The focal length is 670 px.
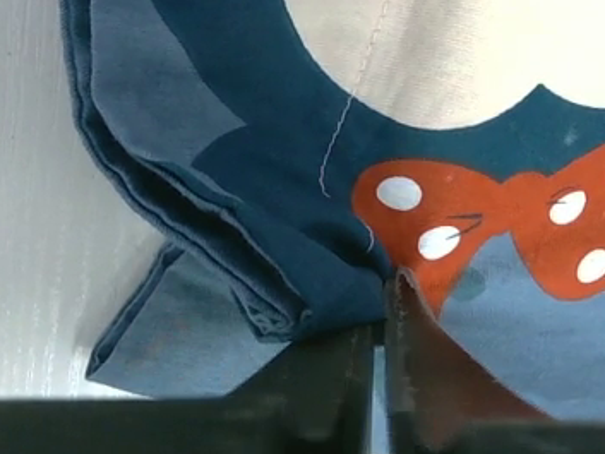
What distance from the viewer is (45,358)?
0.14 meters

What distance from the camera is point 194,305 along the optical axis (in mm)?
134

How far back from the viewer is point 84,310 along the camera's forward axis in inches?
5.16

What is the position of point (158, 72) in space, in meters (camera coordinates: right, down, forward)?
(-0.023, -0.025, 0.108)

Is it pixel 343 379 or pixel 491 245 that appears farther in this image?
pixel 491 245

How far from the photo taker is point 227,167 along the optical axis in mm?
120

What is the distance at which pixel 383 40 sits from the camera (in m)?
0.11

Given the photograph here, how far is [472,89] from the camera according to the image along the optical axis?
0.12 m

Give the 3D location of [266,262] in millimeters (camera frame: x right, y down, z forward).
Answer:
(-6, 6, 125)

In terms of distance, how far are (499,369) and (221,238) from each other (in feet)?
0.30

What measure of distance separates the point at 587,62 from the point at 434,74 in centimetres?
3.3

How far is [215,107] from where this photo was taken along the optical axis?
0.11 metres

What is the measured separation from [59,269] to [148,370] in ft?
0.10

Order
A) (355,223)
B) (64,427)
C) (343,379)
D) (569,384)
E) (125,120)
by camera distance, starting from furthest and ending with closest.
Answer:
(569,384) → (355,223) → (125,120) → (343,379) → (64,427)

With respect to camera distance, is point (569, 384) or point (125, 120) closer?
point (125, 120)

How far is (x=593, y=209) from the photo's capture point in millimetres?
147

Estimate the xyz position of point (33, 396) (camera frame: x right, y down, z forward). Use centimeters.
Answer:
(-5.5, 3.5, 14.5)

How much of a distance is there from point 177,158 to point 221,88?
0.01m

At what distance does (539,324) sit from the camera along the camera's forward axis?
0.17 metres

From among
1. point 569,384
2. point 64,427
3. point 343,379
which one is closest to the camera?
point 64,427

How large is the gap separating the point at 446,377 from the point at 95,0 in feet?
0.24

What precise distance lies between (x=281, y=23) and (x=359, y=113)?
22 mm

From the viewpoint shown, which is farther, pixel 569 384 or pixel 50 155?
pixel 569 384
